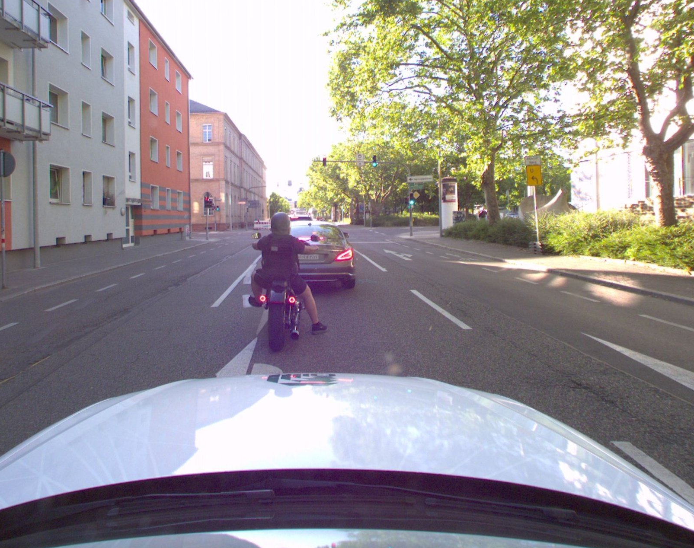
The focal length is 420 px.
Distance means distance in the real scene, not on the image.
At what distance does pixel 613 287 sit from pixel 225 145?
146 ft

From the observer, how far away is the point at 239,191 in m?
57.4

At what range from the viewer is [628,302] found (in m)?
8.12

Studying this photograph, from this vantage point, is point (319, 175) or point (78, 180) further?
point (319, 175)

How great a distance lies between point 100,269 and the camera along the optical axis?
492 inches

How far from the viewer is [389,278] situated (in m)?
10.6

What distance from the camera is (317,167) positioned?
73.6 metres

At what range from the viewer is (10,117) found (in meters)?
9.30

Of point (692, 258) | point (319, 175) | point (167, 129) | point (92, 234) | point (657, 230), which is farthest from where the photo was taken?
point (319, 175)

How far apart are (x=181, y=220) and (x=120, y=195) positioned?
31.9 feet

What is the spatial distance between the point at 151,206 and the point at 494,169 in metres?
19.8

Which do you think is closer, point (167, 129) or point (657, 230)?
point (657, 230)

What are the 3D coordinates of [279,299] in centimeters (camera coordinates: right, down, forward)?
(-78, 27, 470)

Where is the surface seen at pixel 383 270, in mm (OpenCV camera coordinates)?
(934, -148, 11934)

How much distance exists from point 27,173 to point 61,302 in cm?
677

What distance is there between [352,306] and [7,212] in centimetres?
1071

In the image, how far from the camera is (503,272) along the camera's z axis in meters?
11.8

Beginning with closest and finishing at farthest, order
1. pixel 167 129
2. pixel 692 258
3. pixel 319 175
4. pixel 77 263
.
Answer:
pixel 692 258 → pixel 77 263 → pixel 167 129 → pixel 319 175

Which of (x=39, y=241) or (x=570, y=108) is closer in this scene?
(x=39, y=241)

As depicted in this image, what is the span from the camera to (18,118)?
377 inches

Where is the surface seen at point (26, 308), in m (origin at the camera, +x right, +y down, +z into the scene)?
(-5.90, 0.65, 7.19)

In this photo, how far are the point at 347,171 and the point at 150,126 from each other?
132ft

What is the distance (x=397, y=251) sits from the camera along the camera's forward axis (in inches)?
716
